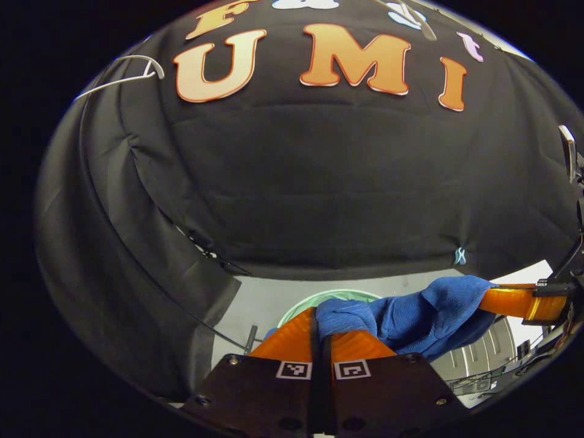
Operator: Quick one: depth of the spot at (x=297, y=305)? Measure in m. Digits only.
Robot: 0.494
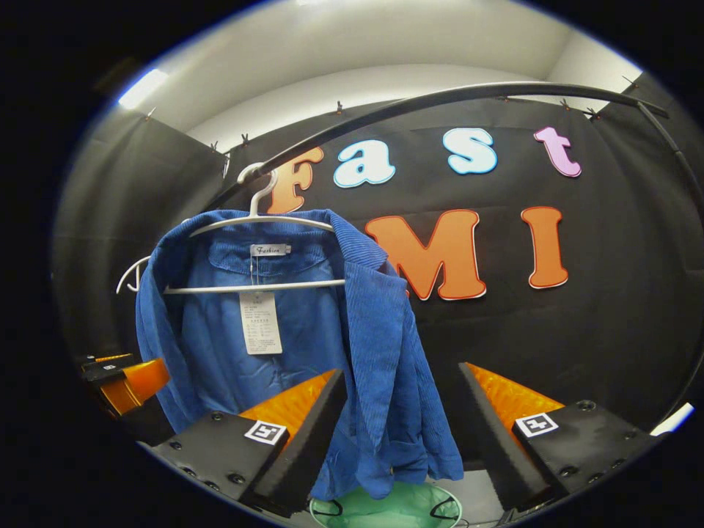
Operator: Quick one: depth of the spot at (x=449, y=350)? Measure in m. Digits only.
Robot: 0.656
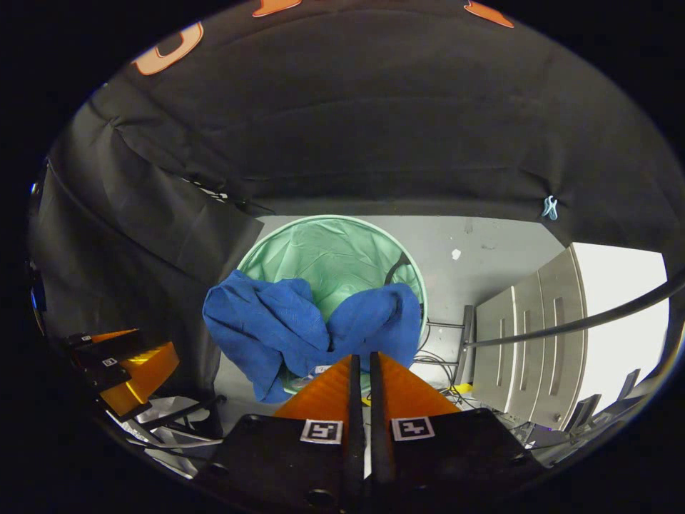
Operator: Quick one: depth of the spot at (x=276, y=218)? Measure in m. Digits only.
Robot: 1.041
